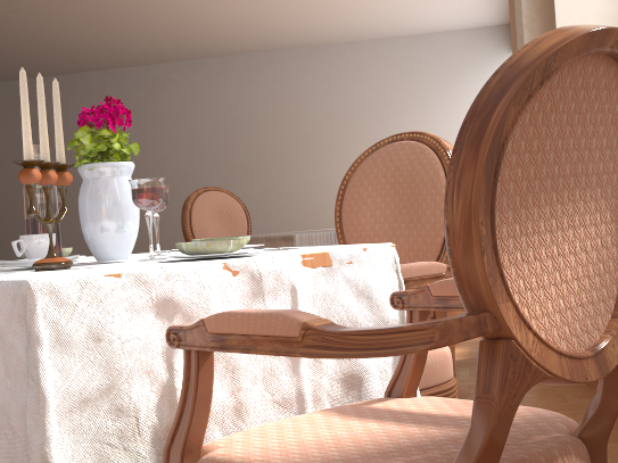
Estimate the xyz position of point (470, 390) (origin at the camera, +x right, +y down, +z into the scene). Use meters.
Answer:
(0.64, 0.64, 4.12)

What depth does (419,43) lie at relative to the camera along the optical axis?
62.0ft

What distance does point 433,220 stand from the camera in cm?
239

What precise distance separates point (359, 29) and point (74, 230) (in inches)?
275

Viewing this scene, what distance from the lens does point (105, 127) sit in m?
1.75

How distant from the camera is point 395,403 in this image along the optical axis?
161 cm

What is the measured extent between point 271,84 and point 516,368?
60.8ft

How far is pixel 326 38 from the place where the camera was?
60.6ft

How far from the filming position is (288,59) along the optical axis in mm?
19313

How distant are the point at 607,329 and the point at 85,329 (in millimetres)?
670

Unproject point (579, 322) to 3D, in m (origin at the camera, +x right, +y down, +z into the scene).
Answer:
(0.32, 0.11, 1.23)

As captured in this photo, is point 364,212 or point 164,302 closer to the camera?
point 164,302

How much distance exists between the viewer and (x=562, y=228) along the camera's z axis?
4.01ft

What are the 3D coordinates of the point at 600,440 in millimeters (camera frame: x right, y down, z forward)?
(375, 271, 1350)

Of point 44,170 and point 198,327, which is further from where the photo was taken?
point 44,170

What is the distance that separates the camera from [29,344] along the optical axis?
1298mm

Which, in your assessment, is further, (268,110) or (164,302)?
(268,110)

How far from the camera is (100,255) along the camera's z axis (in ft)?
5.78

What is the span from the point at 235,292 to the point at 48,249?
316 millimetres

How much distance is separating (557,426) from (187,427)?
1.64 feet

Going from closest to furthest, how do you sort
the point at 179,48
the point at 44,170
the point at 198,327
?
the point at 198,327 < the point at 44,170 < the point at 179,48

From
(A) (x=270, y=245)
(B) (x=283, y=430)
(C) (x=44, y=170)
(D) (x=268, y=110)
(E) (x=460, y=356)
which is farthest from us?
(D) (x=268, y=110)

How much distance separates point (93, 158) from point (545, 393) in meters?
2.67
